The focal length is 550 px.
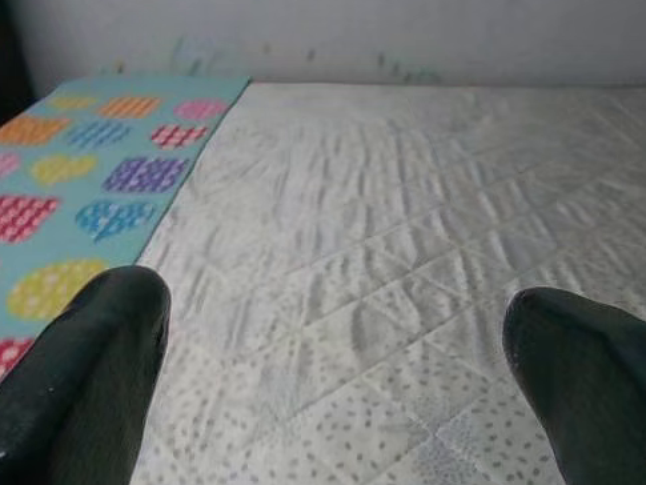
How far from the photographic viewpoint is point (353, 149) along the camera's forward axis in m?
1.098

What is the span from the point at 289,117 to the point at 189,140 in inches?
9.63

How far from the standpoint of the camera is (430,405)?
21.45 inches

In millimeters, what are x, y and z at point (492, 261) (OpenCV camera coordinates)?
(237, 28, 766)

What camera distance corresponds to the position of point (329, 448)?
50.2 centimetres

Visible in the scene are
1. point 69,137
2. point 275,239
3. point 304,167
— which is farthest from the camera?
point 69,137

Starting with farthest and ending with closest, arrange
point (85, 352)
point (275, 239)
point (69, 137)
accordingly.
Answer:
point (69, 137) → point (275, 239) → point (85, 352)

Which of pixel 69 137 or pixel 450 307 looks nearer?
pixel 450 307

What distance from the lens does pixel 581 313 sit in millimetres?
84

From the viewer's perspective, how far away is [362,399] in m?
0.553

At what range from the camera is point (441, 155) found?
1.080m

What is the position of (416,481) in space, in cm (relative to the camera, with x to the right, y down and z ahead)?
(8.3, 21.2, 47.2)

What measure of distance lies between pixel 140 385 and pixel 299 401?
0.485 meters

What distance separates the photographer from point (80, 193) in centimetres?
94.6

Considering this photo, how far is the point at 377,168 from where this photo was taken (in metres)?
1.023

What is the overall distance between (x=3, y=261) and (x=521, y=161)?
2.994ft

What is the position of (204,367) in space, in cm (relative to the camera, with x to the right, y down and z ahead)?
(-13.2, 13.9, 59.0)

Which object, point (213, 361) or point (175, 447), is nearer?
point (175, 447)

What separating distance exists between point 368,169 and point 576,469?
0.951 metres

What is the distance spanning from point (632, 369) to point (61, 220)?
92.9cm

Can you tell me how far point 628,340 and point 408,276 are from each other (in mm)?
664

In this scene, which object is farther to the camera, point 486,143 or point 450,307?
point 486,143

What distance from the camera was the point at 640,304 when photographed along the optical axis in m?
0.689
